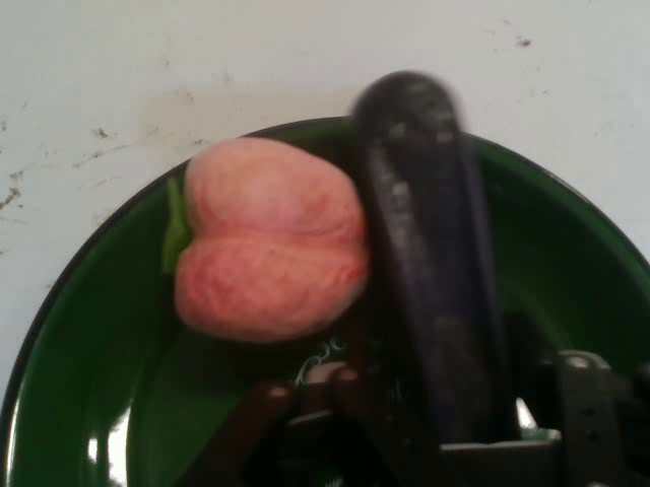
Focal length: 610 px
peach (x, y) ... (270, 238)
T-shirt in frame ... no
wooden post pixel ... not in the image
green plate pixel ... (90, 375)
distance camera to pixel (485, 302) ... 6.6 inches
